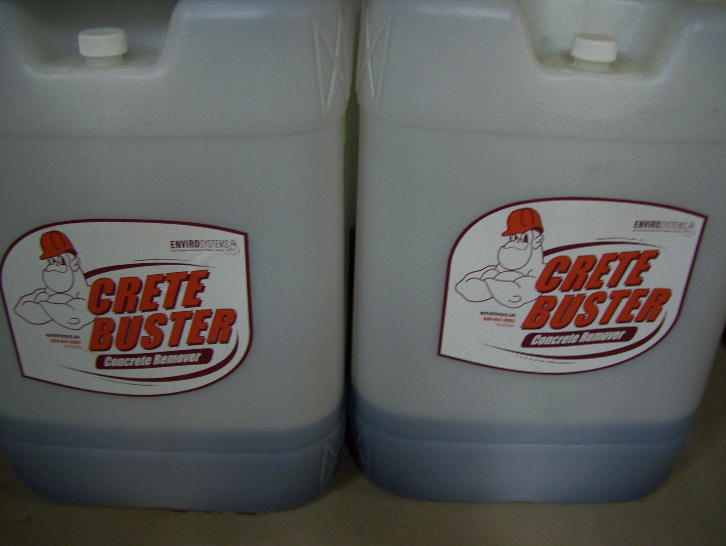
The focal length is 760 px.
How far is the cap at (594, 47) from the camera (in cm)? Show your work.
Edges: (572, 44), (617, 50)
True span ≈ 3.4 cm
Apparent span = sqrt((617 - 572)^2 + (50 - 44)^2) = 45 px
Distance from the camera = focal length * true span / apparent span = 760 * 3.4 / 45 = 57.4 cm
